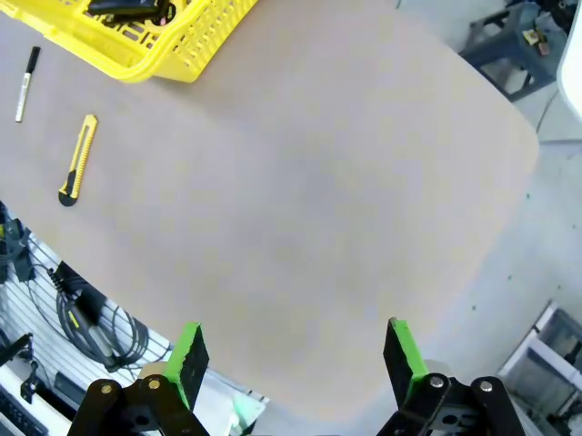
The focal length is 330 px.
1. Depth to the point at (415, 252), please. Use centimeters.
Approx. 44.1 centimeters.
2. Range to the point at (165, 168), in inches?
Approx. 16.7 inches.
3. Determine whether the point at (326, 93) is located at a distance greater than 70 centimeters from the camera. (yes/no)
No.
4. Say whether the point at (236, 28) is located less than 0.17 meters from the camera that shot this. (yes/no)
No.
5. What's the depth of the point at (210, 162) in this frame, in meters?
Approx. 0.422 meters.
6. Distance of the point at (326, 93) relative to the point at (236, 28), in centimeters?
Approx. 15.3 centimeters.
